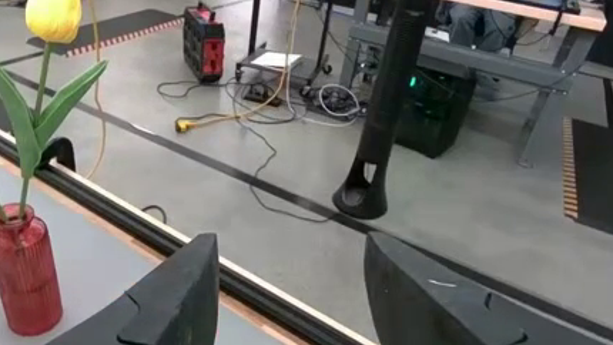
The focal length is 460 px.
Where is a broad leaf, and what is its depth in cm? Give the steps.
Pixel: (63, 103)
Opposite edges: (37, 136), (92, 67)
Span in the image = sqrt((92 - 37)^2 + (136 - 67)^2) = 88 px
True span: about 6.9 cm
Distance = focal length * true span / span in the image = 460 * 6.9 / 88 = 36.1 cm
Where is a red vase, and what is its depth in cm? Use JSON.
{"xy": [19, 245], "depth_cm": 39.7}
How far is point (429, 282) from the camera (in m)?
0.078
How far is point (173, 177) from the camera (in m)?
2.273
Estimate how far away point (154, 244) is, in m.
0.574
